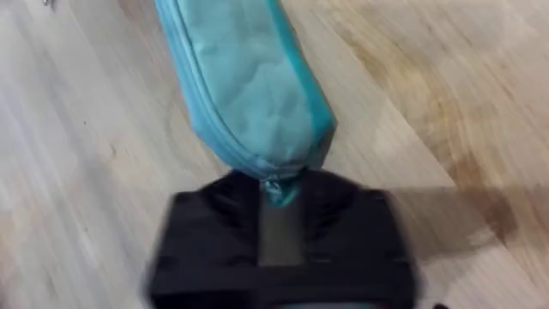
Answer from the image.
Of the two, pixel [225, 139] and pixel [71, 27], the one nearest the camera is pixel [225, 139].
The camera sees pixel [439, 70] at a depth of 8.0 inches.
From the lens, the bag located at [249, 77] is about 7.5 inches away.
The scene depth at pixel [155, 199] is 10.4 inches.
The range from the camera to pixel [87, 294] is 10.9 inches.
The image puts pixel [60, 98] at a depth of 12.0 inches.
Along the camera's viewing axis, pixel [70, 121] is 11.8 inches out.
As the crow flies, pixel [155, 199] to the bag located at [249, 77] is 5.5 inches.
